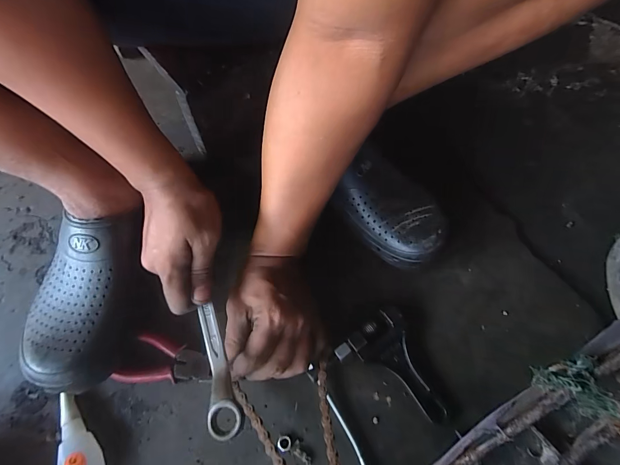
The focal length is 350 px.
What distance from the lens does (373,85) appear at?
0.244 meters

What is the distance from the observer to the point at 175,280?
0.979 ft

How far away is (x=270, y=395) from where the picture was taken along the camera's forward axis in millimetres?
346

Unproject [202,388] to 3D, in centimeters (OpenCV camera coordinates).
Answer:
(-10.6, 15.3, 34.5)

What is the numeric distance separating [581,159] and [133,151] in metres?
0.579

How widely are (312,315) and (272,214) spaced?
10.9 centimetres

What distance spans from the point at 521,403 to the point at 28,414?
429 millimetres

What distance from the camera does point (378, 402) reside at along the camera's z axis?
0.350m

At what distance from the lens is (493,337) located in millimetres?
382

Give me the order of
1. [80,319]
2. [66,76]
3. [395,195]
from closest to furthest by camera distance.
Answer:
[66,76] < [80,319] < [395,195]

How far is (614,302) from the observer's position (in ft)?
1.061

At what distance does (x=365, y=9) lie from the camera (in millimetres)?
197

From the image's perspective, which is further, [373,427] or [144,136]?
[373,427]

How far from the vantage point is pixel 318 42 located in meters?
0.234

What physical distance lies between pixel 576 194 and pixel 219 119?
0.483 meters

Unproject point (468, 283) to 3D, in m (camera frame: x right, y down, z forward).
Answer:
(0.183, 0.058, 0.405)

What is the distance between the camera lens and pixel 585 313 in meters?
0.397

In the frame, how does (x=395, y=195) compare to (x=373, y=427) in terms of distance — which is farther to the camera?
(x=395, y=195)

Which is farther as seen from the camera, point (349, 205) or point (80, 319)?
point (349, 205)

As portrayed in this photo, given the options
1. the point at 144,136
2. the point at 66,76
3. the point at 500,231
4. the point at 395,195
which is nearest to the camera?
the point at 66,76

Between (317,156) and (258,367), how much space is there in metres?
0.194

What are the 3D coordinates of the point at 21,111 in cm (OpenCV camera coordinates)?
(-24.4, -10.2, 28.9)

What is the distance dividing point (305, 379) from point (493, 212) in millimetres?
316
